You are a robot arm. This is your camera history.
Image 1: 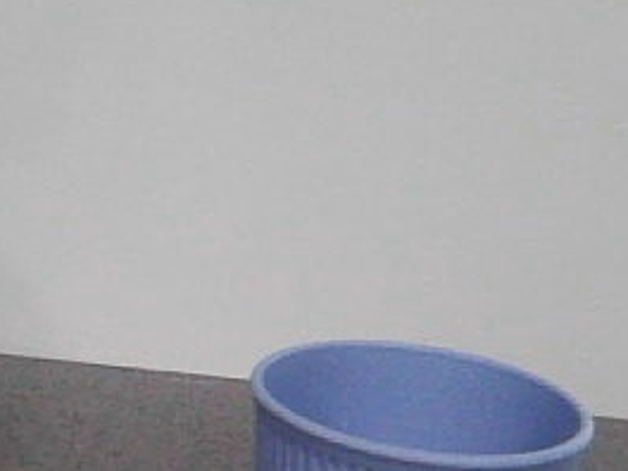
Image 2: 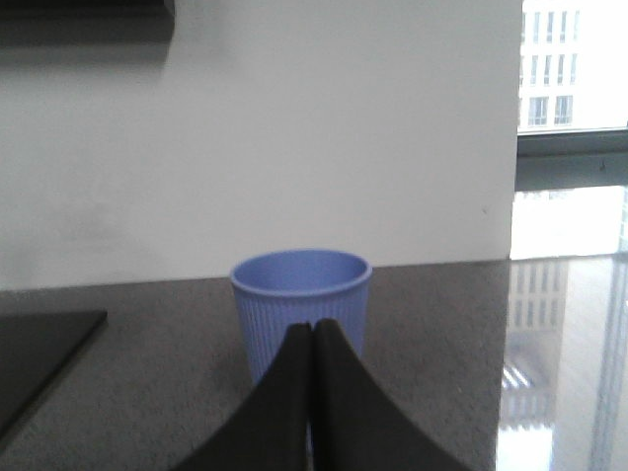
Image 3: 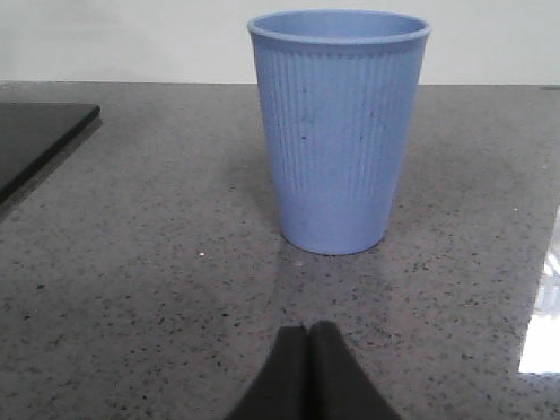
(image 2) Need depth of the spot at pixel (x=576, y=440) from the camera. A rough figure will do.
Roughly 30cm

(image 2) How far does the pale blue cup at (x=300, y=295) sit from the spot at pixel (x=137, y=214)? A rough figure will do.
Roughly 38cm

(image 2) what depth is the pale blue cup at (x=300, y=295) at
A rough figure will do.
Roughly 25cm

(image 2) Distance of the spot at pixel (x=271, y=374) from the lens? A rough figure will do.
Roughly 9cm

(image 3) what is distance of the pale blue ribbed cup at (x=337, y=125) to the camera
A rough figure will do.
Roughly 24cm

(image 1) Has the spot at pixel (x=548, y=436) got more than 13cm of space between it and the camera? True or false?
True

